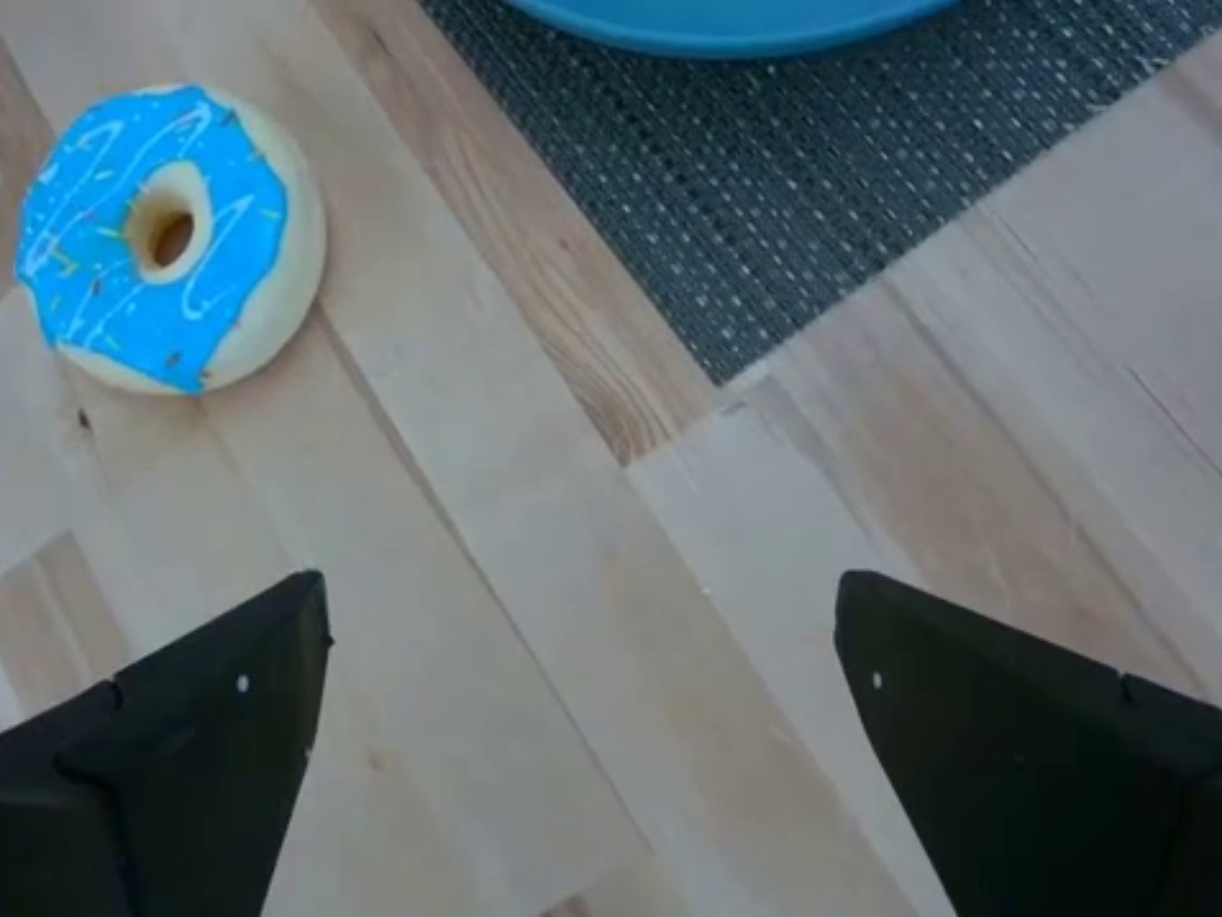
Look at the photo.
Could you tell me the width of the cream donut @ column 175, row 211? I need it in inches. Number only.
3.1

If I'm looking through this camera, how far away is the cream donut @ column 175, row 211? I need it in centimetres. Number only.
22.2

